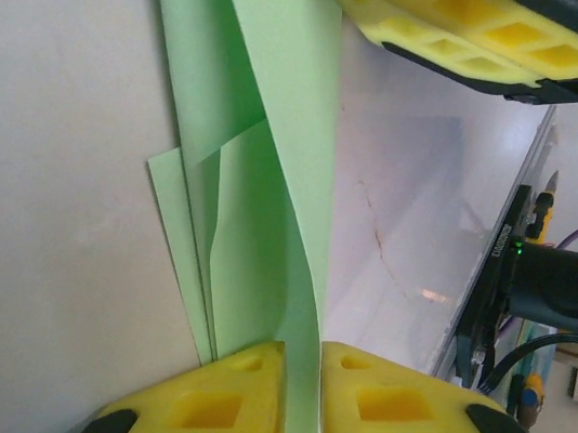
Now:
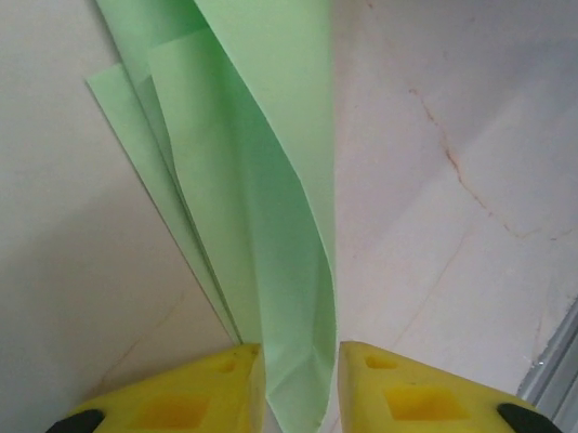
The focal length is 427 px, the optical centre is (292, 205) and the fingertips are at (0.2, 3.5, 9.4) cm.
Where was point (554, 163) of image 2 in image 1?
[437, 242]
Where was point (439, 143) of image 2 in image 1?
[372, 225]
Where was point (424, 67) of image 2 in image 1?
[371, 163]
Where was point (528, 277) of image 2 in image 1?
[413, 335]
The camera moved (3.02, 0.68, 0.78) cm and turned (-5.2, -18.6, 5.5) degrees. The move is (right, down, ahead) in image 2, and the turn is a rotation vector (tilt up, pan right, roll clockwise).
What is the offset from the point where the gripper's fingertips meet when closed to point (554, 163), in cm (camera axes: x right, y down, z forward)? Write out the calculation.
In image 1: (437, 242)
Lens distortion: small
With the camera's turn undone = (437, 242) rotated by (5.2, 18.6, -5.5) degrees = (619, 182)
Shift in x = 619 − 554 = 65 px
Pixels from centre = 619 − 292 = 327 px
Depth = (focal length × move right − pixels from centre × move ahead) / shift = (427 × 3.02 − 327 × 0.78) / 65 = (1289.54 − 255.06) / 65 = 1034.48 / 65 = 15.9 cm
Right of the camera = (x − centre x) × depth / focal length = (554 − 292) × 15.9 / 427 = 9.8 cm
Down from the camera = (y − centre y) × depth / focal length = (163 − 205) × 15.9 / 427 = -1.6 cm
From the fingertips = (right, down, depth) − fingertips = (9.8, -1.6, 15.9) − (0.2, 3.5, 9.4) = (9.6, -5.1, 6.5) cm
Is that point where the fingertips would close? no
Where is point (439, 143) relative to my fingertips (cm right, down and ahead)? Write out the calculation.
In image 1: (372, 225)
Lens distortion: small
With the camera's turn undone = (372, 225) rotated by (5.2, 18.6, -5.5) degrees = (531, 170)
Shift in x = 531 − 439 = 92 px
Pixels from centre = 531 − 292 = 239 px
Depth = (focal length × move right − pixels from centre × move ahead) / shift = (427 × 3.02 − 239 × 0.78) / 92 = (1289.54 − 186.42) / 92 = 1103.12 / 92 = 12.0 cm
Right of the camera = (x − centre x) × depth / focal length = (439 − 292) × 12.0 / 427 = 4.1 cm
Down from the camera = (y − centre y) × depth / focal length = (143 − 205) × 12.0 / 427 = -1.7 cm
From the fingertips = (right, down, depth) − fingertips = (4.1, -1.7, 12.0) − (0.2, 3.5, 9.4) = (3.9, -5.2, 2.6) cm
Is that point where the fingertips would close? no
